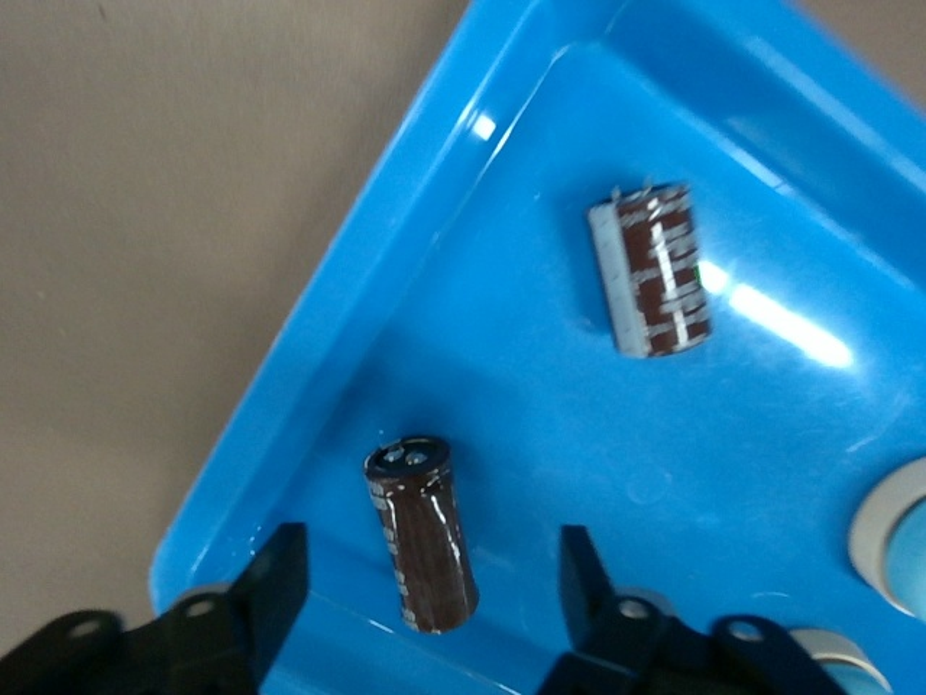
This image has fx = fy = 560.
Toward the dark brown cylindrical capacitor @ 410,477: must the blue tray @ 718,464 shift left or right in the frame?
left
Would the dark brown cylindrical capacitor be narrow enough to fit between fingers spread 4 cm apart?
yes
